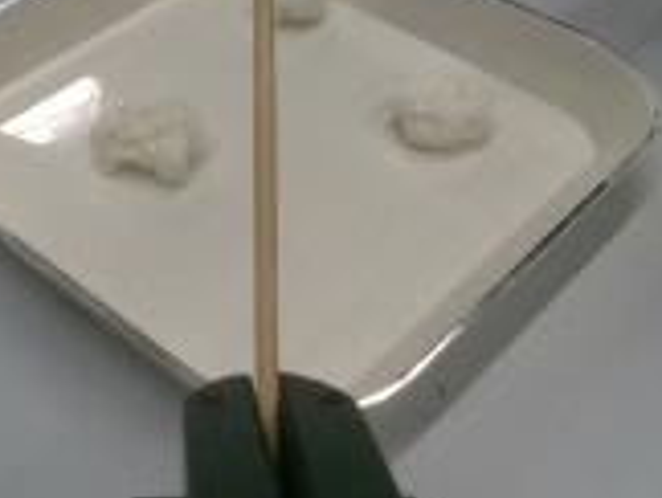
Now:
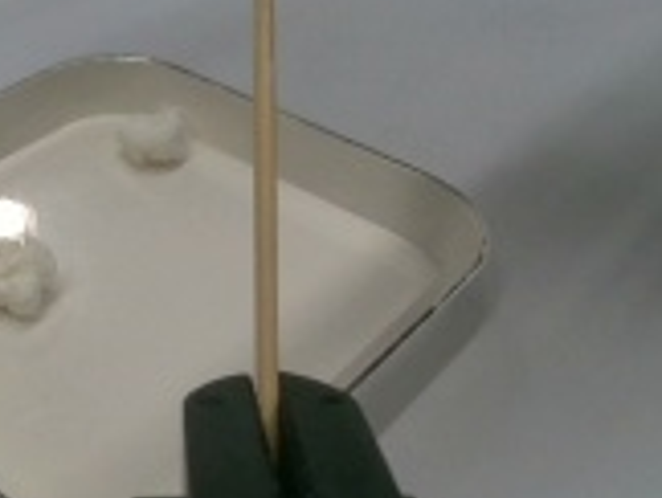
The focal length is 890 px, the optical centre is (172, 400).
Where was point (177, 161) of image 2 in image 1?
[315, 19]
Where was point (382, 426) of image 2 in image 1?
[539, 304]
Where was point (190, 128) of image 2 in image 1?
out of view
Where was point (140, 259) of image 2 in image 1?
[284, 124]
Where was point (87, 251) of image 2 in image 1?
[229, 114]
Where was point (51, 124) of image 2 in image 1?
out of view
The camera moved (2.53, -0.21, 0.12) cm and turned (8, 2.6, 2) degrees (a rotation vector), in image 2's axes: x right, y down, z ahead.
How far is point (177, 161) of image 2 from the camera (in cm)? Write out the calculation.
Same point in image 1: (315, 19)
Lens distortion: small
Without the rotation = (315, 19) rotated by (-8, -2.6, -2) degrees = (257, 157)
Disparity in x = 257 - 177 = 80 px
Pixels from centre = 257 - 172 = 85 px
Depth = (focal length * move right - pixels from centre * move ahead) / disparity = (890 * 2.53 - 85 * 0.12) / 80 = (2251.7 - 10.2) / 80 = 2241.5 / 80 = 28.0 cm
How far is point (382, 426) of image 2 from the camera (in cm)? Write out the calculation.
Same point in image 1: (539, 304)
Lens distortion: small
Without the rotation = (539, 304) rotated by (-8, -2.6, -2) degrees = (489, 417)
Disparity in x = 489 - 382 = 107 px
Pixels from centre = 489 - 172 = 317 px
Depth = (focal length * move right - pixels from centre * move ahead) / disparity = (890 * 2.53 - 317 * 0.12) / 107 = (2251.7 - 38.04) / 107 = 2213.66 / 107 = 20.7 cm
